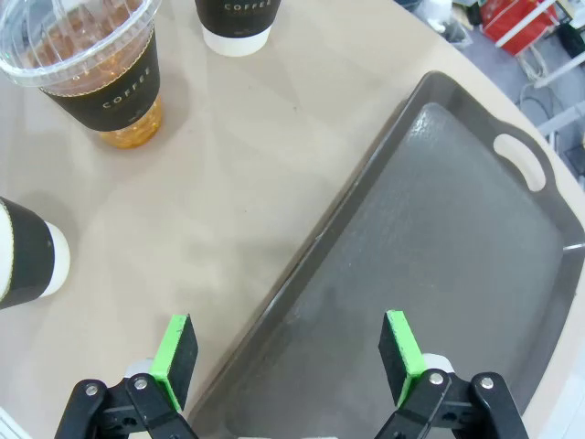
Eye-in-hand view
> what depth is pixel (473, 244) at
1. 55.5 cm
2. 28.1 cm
2
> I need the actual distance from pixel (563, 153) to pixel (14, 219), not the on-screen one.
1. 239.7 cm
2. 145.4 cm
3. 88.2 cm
1
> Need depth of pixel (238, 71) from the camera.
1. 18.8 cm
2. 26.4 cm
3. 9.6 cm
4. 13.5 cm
2
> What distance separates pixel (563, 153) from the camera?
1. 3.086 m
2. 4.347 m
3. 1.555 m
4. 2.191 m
3
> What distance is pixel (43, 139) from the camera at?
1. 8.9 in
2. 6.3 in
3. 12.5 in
1
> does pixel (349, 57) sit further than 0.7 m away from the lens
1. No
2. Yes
1
